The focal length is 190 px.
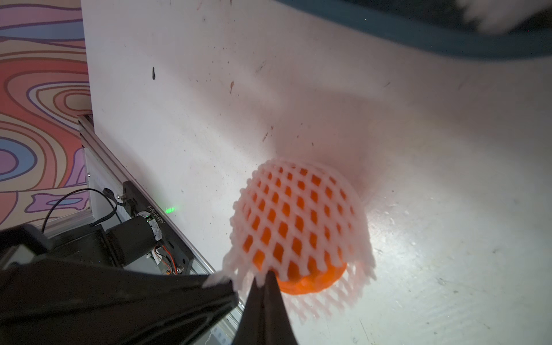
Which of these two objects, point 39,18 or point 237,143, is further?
point 39,18

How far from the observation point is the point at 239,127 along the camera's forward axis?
0.634ft

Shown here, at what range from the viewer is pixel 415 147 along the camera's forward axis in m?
0.121

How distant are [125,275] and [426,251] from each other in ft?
0.578

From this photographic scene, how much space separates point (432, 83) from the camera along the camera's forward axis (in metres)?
0.109

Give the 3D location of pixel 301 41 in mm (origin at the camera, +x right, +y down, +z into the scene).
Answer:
(25, -89, 141)

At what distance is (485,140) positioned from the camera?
0.341 feet

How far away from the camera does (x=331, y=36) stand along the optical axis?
130 mm

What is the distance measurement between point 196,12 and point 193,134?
11.4cm

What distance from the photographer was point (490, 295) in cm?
12.0

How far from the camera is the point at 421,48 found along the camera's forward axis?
108 mm

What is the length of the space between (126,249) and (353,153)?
1.106 feet

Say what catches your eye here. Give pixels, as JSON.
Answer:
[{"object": "orange", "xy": [310, 282]}]

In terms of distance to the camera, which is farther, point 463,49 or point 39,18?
point 39,18

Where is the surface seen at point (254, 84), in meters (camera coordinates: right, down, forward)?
(-0.011, -0.072, 0.171)

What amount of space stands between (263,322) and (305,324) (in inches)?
7.48

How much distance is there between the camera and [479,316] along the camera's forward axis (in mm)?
126

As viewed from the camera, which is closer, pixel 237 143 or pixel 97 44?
pixel 237 143
